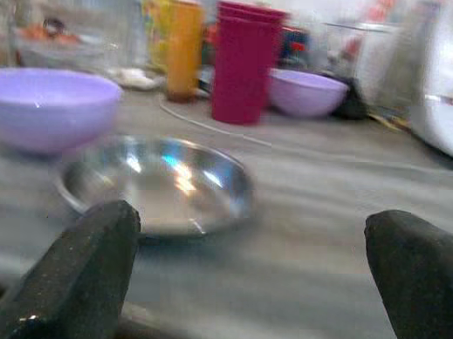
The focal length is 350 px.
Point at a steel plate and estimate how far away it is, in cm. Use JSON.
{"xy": [155, 181], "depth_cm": 30.4}
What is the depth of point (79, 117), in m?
0.308
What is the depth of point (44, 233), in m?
0.240
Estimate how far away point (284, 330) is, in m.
0.194
